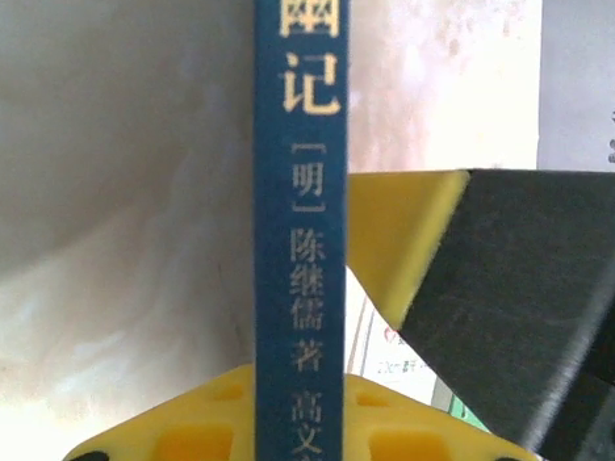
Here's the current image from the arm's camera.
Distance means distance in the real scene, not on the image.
* **the spot at (x=124, y=305) to the spot at (x=409, y=62) straight line:** 15.6 centimeters.
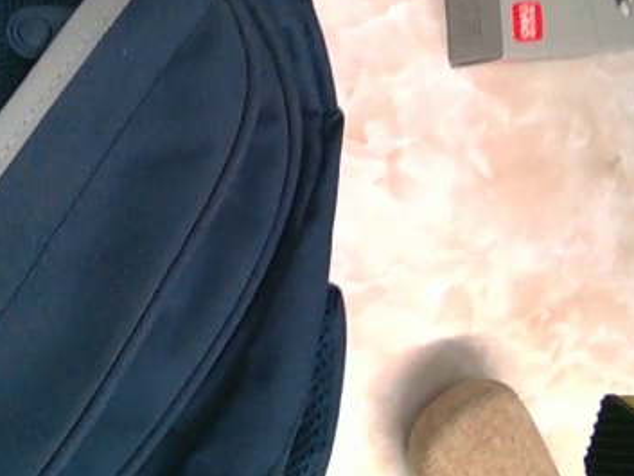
* **the spot at (x=202, y=33) to the spot at (x=121, y=85) straight line:** 2.9 centimeters.
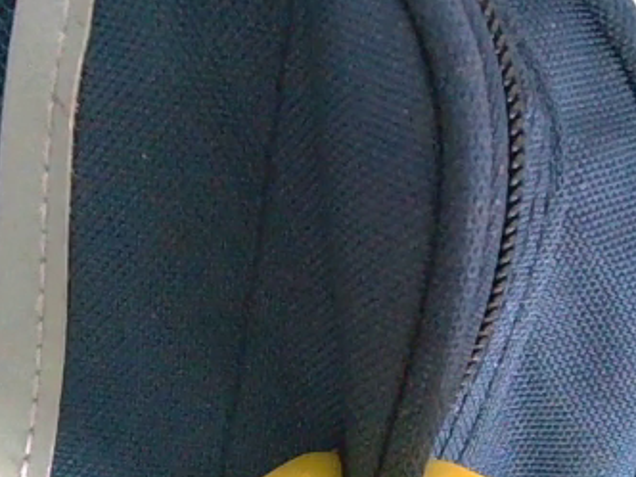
* **the spot at (x=240, y=123) to the spot at (x=129, y=156) straight line:** 1.5 centimeters.
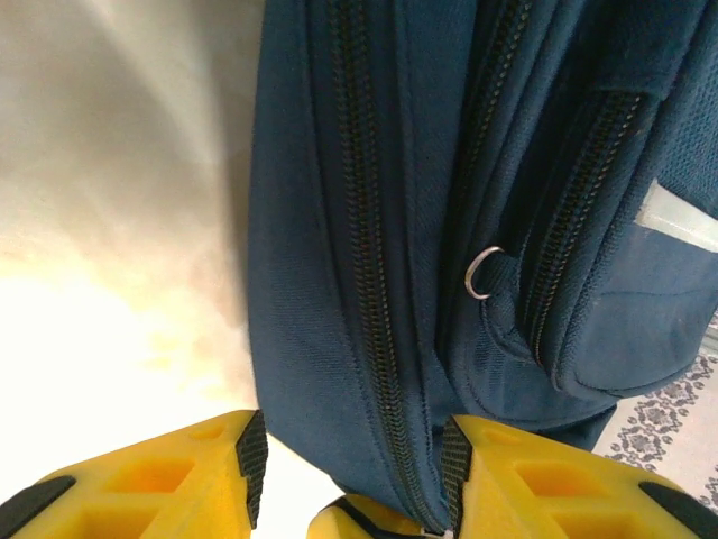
* **the spot at (x=263, y=518) to the spot at (x=86, y=290) straight line:** 15.9 centimeters.
